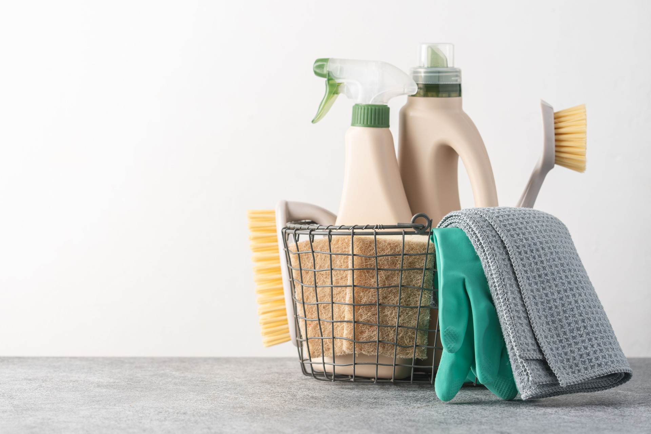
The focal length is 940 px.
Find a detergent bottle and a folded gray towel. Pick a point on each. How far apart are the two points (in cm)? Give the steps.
Detergent bottle: pixel (440, 139), depth ≈ 88.1 cm
Folded gray towel: pixel (543, 302), depth ≈ 76.2 cm
Difference in the image plane ≈ 15.8 cm
Depth difference = 88.1 - 76.2 = 11.9 cm
Distance = √(difference in the image plane² + depth difference²) = √(15.8² + 11.9²) = 19.8 cm
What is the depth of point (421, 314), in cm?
83.2
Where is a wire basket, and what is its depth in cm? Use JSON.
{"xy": [365, 301], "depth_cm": 83.1}
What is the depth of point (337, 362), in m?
0.868
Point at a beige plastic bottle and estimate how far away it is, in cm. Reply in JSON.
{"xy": [366, 173], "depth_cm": 86.1}
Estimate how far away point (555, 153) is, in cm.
93.2
